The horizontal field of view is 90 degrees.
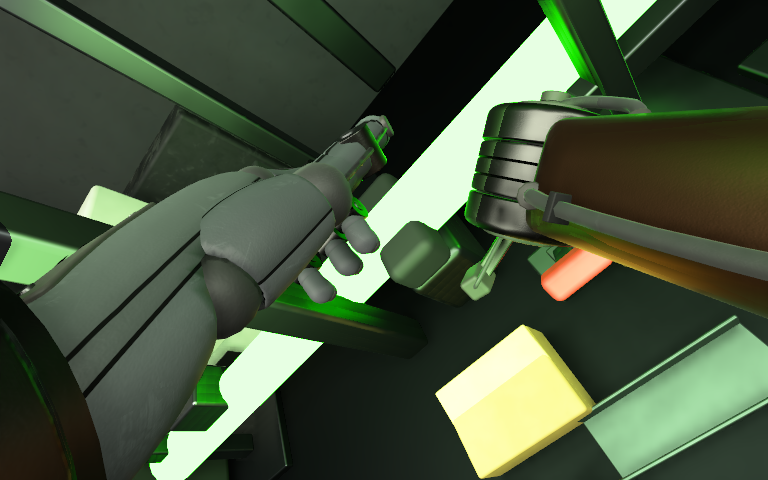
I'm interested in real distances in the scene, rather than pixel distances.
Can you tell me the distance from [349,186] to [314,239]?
0.021 m

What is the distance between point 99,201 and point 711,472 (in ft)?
4.131

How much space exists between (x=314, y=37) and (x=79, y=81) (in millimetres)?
1246

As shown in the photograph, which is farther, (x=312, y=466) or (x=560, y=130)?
(x=312, y=466)

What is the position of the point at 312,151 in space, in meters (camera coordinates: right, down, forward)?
(-0.198, -0.245, 1.065)

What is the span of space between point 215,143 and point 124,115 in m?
0.926

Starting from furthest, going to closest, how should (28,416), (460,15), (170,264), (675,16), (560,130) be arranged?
(460,15) → (675,16) → (560,130) → (170,264) → (28,416)

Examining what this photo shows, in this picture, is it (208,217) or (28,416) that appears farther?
(208,217)

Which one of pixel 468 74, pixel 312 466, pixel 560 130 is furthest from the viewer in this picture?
pixel 468 74

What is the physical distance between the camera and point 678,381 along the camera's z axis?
0.460 metres

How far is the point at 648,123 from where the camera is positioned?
128 mm

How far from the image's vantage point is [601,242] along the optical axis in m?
0.139

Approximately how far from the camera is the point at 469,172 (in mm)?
538

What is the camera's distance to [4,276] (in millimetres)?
347

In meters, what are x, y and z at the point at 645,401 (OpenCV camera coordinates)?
(0.324, 0.200, 0.475)

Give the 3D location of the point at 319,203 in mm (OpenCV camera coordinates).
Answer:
(-16, -9, 95)

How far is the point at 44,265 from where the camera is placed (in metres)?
0.354

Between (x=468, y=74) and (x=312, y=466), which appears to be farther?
(x=468, y=74)

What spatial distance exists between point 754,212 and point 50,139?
2270mm

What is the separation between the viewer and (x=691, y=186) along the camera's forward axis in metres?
0.106

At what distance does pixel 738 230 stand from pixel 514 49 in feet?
2.829

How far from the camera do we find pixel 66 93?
1.599m

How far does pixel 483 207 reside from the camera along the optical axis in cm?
20.9
